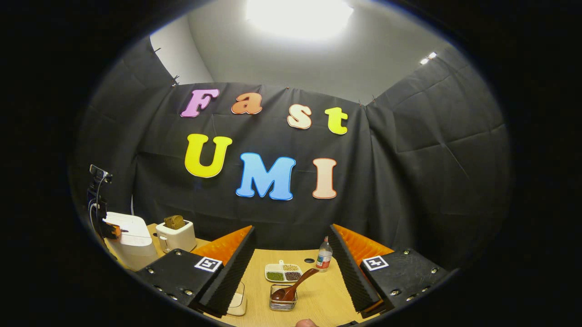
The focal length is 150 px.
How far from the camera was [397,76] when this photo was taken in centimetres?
147.2

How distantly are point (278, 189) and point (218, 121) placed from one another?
686 millimetres

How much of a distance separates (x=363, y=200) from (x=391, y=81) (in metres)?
2.389

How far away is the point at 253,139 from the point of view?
944 millimetres

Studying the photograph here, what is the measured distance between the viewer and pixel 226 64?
1738mm

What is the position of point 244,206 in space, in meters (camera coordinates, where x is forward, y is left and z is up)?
(0.840, 0.292, -0.285)

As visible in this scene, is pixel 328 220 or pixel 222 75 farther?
pixel 222 75

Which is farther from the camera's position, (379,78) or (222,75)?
(222,75)

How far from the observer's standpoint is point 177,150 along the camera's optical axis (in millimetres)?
798

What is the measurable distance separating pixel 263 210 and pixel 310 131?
69.8cm

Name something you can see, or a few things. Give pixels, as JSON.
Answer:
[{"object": "rice cooker", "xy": [132, 245]}, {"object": "wire chopstick holder", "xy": [283, 303]}]

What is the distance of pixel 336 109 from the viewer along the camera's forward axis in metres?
1.149

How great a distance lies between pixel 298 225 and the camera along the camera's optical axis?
33.61 inches

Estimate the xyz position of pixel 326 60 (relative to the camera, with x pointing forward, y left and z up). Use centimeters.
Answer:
(160.0, -51.1, 180.2)

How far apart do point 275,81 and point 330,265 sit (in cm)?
289.4

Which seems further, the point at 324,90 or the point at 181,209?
the point at 324,90

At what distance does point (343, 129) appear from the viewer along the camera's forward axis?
1.093 m

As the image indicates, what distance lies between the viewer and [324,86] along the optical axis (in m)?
2.205
